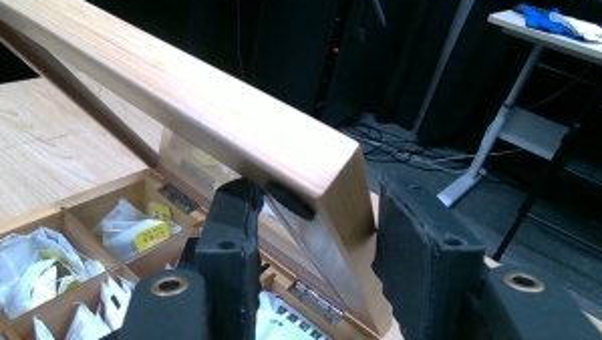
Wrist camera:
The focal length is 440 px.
How far is the spot at (218, 234) located from the spot at (443, 77)? Use meters.
around 2.15 m
what is distance of the spot at (600, 53) to the camera
Use meters.
around 1.31 m
Checking: how far is the spot at (180, 39) from my camera right now? Use meters.
around 1.49 m
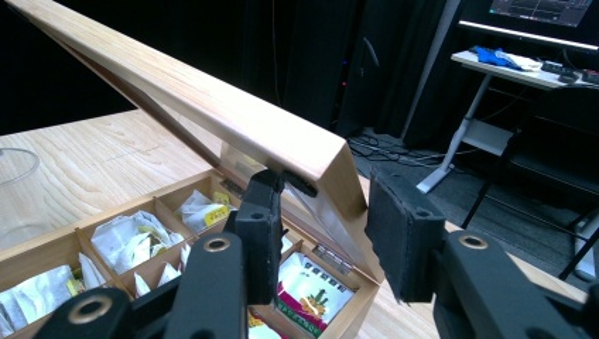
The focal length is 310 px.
How far is the spot at (472, 199) located from the spot at (489, 294)? Use meters.
around 2.05 m
what is distance of the spot at (245, 45) to the camera
Use meters.
around 1.41 m
Checking: how far is the spot at (428, 153) from my camera right now? Use meters.
around 2.19 m
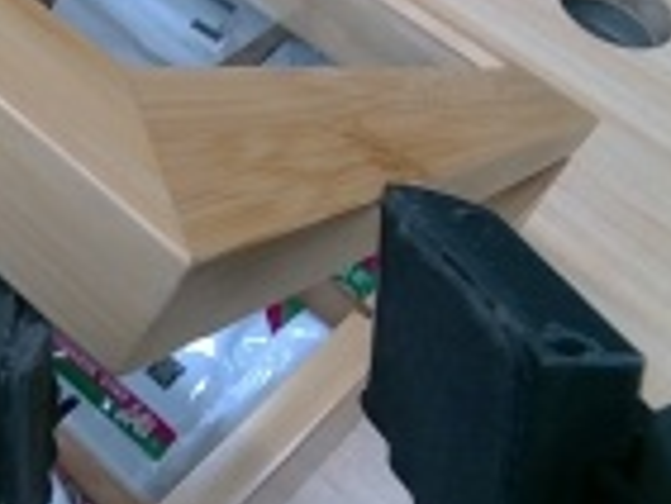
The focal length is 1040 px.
How far is the spot at (278, 392) located from the spot at (449, 454)? Use meters.
around 0.13 m
what is distance of the spot at (278, 392) to the camera
Use meters.
around 0.22 m
Checking: how far is the spot at (444, 216) from my camera right now? Use meters.
around 0.10 m
